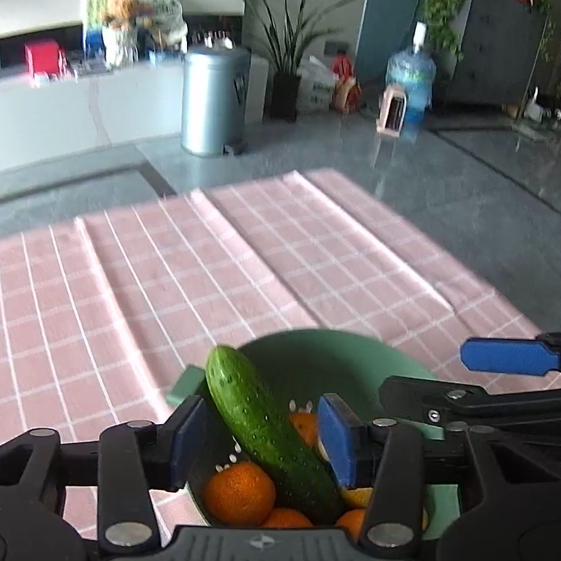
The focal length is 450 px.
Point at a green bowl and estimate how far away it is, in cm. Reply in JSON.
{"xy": [303, 364], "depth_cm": 34.3}
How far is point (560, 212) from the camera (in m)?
1.765
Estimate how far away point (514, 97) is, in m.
2.790
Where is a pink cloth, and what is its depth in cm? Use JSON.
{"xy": [71, 327], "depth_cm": 40.9}
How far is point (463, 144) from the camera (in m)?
2.153
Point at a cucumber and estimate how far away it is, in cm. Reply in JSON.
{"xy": [244, 399], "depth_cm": 26.6}
